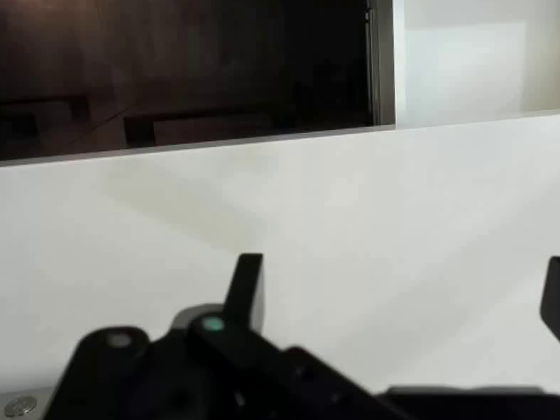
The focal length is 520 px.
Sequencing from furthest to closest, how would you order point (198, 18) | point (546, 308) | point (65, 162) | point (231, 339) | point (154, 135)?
1. point (198, 18)
2. point (154, 135)
3. point (65, 162)
4. point (546, 308)
5. point (231, 339)

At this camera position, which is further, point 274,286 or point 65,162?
point 274,286

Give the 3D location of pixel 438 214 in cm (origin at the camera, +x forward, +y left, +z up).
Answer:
(62.6, -19.4, -0.6)

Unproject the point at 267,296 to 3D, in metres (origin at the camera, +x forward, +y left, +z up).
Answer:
(0.639, 0.014, -0.107)

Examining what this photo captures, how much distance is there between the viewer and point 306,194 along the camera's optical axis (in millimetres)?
605

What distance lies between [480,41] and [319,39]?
0.75 meters

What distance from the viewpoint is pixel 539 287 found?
26.21 inches

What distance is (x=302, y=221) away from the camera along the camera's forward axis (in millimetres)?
614

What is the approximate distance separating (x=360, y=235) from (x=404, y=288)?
9.6 centimetres

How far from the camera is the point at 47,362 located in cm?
63.3

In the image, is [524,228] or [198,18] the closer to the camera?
[524,228]

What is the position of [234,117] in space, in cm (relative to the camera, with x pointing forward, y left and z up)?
(82.9, 7.1, 14.6)

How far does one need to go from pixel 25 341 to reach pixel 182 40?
3.216 feet

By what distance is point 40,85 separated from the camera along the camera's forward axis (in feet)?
4.61

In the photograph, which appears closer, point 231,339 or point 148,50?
point 231,339

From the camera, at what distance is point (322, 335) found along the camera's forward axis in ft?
2.17

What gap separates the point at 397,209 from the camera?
620mm

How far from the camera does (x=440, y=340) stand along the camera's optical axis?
2.223 feet

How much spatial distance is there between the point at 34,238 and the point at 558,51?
28.61 inches

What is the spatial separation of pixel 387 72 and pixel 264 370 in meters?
0.66

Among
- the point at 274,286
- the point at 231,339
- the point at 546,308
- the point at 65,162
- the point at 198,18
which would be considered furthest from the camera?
the point at 198,18

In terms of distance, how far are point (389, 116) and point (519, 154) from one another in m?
0.18

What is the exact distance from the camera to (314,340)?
2.174 ft
